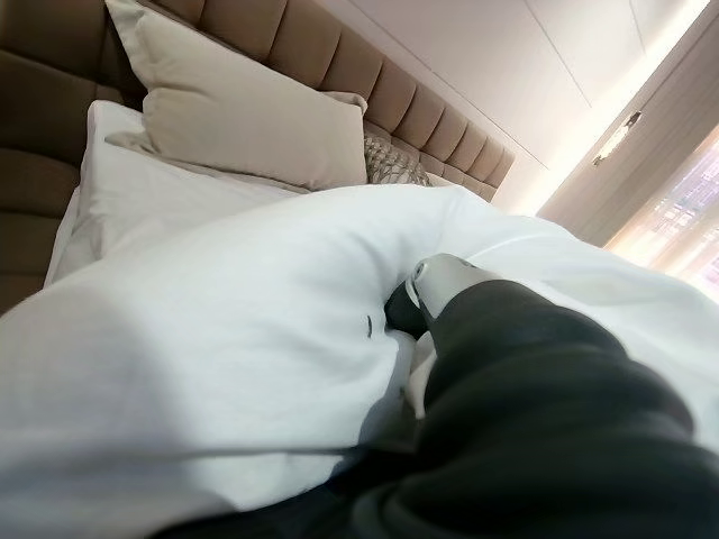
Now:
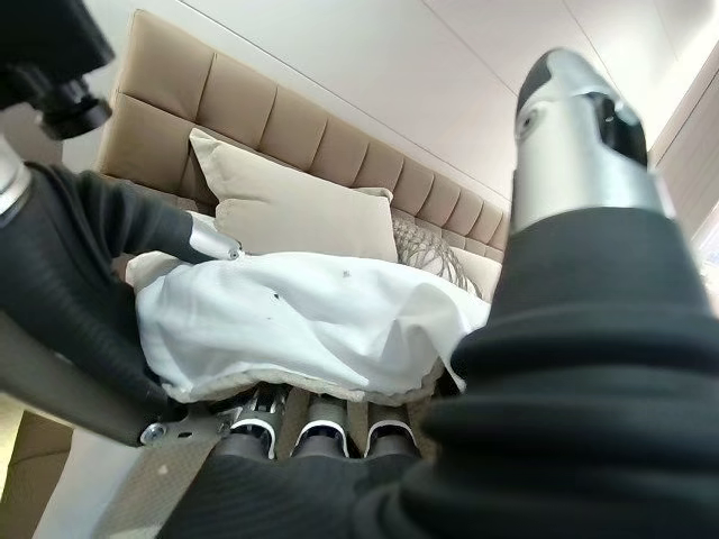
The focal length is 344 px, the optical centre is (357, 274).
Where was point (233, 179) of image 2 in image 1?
[163, 61]
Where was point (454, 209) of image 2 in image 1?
[435, 128]
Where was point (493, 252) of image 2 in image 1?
[472, 181]
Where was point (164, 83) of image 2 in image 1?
out of view
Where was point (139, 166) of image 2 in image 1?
[41, 38]
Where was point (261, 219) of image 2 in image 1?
[199, 117]
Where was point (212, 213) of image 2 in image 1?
[140, 108]
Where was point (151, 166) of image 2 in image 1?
[56, 39]
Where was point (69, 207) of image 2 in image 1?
out of view
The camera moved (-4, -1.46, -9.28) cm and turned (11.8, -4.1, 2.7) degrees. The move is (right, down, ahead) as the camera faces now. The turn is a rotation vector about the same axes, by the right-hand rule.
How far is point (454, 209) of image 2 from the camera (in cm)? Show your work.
In image 1: (435, 128)
Lens distortion: small
With the camera's turn undone = (435, 128) rotated by (-11.8, 4.1, -2.7) degrees = (450, 200)
Parallax in y = 200 - 209 = -9 px, too small to triangulate
Depth ~ 159.2 cm
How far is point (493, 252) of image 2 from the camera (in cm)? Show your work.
In image 1: (472, 181)
Lens distortion: small
With the camera's turn undone = (472, 181) rotated by (-11.8, 4.1, -2.7) degrees = (493, 247)
Parallax in y = 247 - 252 = -5 px, too small to triangulate
Depth ~ 181.3 cm
